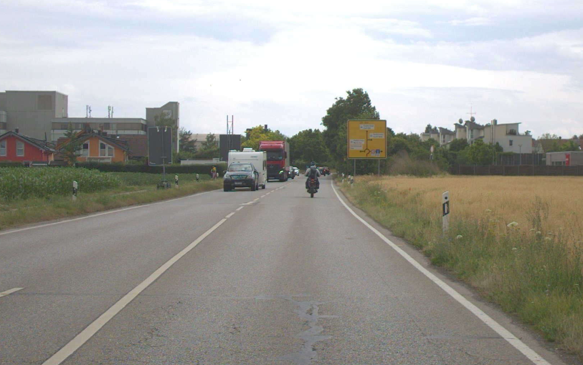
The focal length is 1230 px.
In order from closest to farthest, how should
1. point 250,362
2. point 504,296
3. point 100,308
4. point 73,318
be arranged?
point 250,362
point 73,318
point 100,308
point 504,296

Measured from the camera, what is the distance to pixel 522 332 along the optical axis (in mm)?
11657

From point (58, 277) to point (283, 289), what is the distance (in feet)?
10.7

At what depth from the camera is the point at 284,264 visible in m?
18.8

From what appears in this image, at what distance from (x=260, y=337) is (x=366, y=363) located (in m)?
1.62

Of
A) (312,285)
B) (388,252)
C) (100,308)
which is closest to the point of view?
(100,308)

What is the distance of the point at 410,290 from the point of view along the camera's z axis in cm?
1530

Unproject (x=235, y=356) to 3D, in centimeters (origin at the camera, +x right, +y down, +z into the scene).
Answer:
(-45, 139, 993)

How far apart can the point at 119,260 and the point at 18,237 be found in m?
7.17

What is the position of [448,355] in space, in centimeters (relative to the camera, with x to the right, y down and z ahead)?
(130, 141, 1012)

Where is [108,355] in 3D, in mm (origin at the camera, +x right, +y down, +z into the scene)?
(-1456, 1365, 9804)

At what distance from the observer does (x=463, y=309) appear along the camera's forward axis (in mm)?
13427

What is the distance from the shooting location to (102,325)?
11499 millimetres

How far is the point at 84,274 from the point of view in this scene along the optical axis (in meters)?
16.7

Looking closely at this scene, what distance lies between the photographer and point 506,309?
13.5 metres

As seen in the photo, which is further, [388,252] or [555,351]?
[388,252]

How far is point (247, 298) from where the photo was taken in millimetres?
14131

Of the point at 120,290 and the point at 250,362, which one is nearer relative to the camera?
the point at 250,362

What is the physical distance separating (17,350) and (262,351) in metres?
1.98

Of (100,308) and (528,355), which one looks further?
(100,308)

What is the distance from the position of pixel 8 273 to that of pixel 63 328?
601cm

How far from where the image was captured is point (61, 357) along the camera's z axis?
9692 millimetres

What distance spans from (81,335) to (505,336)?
152 inches
